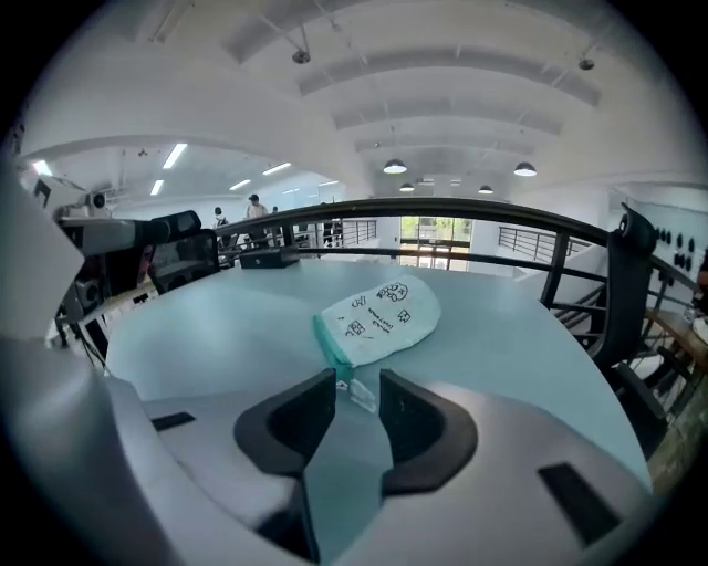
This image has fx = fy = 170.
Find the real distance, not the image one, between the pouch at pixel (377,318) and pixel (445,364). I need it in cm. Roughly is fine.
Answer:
~12 centimetres
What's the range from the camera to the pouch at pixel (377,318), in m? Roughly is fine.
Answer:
Looks like 0.25 metres.
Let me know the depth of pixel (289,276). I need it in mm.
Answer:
567 millimetres.
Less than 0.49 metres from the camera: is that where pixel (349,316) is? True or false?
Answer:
True.
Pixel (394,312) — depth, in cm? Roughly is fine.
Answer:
That's 25 centimetres.
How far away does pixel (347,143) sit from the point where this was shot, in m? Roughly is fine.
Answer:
Roughly 4.18 metres from the viewpoint.
